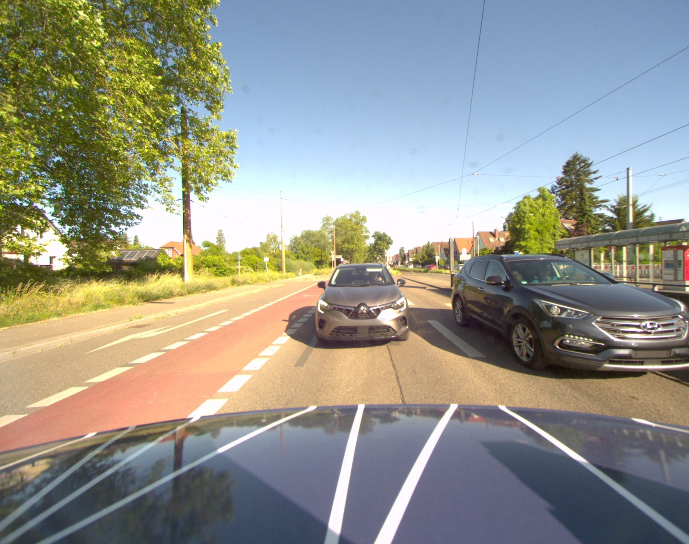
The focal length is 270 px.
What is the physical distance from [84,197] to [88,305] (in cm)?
698

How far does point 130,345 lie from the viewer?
665 centimetres

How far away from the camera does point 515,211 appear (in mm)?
39735

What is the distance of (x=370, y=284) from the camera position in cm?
693

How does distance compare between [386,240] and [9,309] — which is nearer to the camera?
[9,309]

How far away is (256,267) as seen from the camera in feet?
116

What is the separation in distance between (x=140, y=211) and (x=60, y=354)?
927cm

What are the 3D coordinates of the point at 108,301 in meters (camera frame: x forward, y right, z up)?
(10.53, -8.50, -1.06)

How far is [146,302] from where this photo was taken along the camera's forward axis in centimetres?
1187

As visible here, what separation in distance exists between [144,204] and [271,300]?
22.0 ft

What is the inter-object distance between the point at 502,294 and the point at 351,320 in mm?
2590

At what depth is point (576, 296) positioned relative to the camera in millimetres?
3778

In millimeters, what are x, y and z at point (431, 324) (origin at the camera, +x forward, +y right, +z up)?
(7334, 2381, -1423)

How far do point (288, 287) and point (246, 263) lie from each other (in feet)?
52.9

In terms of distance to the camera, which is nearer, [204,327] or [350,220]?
[204,327]

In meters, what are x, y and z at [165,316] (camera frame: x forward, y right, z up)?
(9.84, -6.09, -1.50)

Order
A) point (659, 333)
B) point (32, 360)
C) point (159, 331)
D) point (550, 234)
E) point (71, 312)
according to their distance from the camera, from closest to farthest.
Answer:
1. point (659, 333)
2. point (32, 360)
3. point (159, 331)
4. point (71, 312)
5. point (550, 234)

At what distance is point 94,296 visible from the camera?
35.5 feet

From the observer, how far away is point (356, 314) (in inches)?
183

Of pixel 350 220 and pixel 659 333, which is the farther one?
pixel 350 220

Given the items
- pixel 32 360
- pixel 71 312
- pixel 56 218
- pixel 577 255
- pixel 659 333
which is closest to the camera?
pixel 659 333

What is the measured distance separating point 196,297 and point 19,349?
8531 mm

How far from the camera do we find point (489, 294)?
470 centimetres
